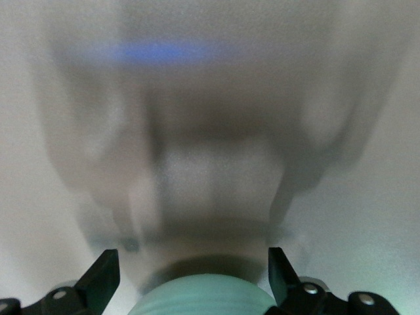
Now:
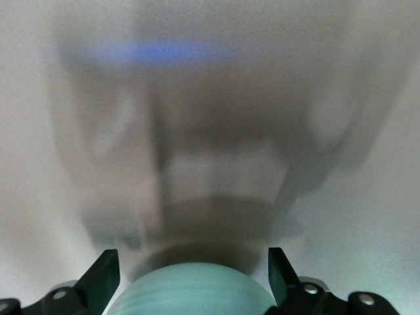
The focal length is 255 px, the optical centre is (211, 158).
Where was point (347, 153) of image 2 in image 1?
[341, 151]
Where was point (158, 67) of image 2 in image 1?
[150, 69]
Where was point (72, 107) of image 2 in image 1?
[66, 111]
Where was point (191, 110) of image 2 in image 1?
[184, 111]
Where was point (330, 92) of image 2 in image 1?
[321, 90]
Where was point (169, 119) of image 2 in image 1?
[163, 120]
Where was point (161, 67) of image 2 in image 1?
[153, 69]
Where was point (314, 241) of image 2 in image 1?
[313, 241]
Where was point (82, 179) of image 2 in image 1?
[77, 183]
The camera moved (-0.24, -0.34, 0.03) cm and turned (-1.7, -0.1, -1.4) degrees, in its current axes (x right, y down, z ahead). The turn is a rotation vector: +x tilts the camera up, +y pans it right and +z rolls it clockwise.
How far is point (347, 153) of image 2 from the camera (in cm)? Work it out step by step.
In image 1: (341, 151)
Lens distortion: small
Without the rotation = (341, 151) rotated by (1.7, 0.1, 1.4) degrees = (342, 147)
Shift in y = 147 - 153 = -6 px, too small to triangulate
Depth by eye ≈ 13.0 cm
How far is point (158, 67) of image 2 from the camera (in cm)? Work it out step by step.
In image 1: (150, 69)
Lens distortion: small
Without the rotation = (150, 69) rotated by (1.7, 0.1, 1.4) degrees = (152, 59)
Shift in y = 59 - 67 = -8 px, too small to triangulate
Depth by eye ≈ 10.4 cm
